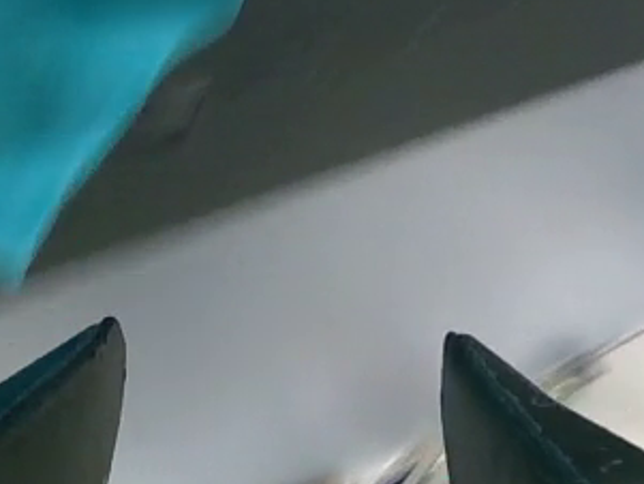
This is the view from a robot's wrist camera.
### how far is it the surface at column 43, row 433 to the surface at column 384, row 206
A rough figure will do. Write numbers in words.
Twenty-one centimetres.

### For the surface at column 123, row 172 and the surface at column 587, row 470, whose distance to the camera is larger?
The surface at column 123, row 172.

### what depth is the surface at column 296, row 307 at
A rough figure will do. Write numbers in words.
Thirty-three centimetres.

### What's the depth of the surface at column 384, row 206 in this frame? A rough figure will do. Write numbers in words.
Thirty centimetres.

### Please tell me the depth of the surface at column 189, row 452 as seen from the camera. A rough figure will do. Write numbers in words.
Thirty-nine centimetres.

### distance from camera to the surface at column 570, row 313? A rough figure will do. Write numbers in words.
Fifty-eight centimetres.

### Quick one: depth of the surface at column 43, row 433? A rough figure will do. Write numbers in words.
Eleven centimetres.

